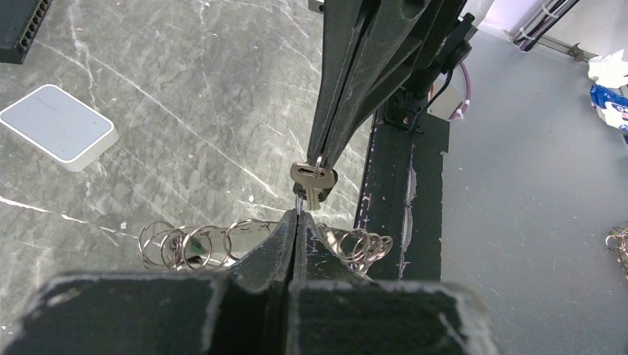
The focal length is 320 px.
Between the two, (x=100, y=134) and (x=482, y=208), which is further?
(x=482, y=208)

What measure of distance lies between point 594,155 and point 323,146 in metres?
0.67

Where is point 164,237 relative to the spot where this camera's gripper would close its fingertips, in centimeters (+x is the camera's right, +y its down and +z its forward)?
(-15.7, 4.6, 20.1)

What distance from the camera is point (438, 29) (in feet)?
0.51

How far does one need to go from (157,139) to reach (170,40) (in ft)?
0.59

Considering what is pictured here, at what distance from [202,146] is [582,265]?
56.1cm

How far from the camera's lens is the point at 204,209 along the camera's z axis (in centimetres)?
37.5

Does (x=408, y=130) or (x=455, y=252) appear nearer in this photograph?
(x=455, y=252)

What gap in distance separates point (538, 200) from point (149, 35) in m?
0.65

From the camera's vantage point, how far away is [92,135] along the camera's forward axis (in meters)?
0.36

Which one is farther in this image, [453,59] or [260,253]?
[453,59]

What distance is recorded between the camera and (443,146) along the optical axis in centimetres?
50.0

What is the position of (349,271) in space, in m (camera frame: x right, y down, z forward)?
(0.009, 0.023, 0.082)

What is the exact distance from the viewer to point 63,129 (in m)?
0.36

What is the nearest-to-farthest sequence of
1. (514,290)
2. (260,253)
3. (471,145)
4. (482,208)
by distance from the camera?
(260,253), (514,290), (482,208), (471,145)

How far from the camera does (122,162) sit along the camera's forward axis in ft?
1.24

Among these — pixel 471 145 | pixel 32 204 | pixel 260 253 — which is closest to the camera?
pixel 260 253

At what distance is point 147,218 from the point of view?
356mm

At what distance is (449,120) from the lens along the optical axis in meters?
0.53

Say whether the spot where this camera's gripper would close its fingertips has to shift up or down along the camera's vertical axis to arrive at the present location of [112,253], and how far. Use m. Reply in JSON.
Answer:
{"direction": "down", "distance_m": 0.060}

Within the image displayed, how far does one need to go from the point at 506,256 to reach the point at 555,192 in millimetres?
171

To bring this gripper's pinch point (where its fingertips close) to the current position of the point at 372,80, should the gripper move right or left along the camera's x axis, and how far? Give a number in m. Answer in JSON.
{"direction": "right", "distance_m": 0.031}

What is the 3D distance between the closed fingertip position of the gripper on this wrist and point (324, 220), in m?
0.26

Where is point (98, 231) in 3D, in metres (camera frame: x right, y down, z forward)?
(-0.229, 0.056, 0.339)

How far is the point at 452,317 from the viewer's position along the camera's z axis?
3.1 cm

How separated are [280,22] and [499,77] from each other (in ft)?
1.43

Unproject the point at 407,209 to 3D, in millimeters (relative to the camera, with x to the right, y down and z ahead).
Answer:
(128, 41, 434)
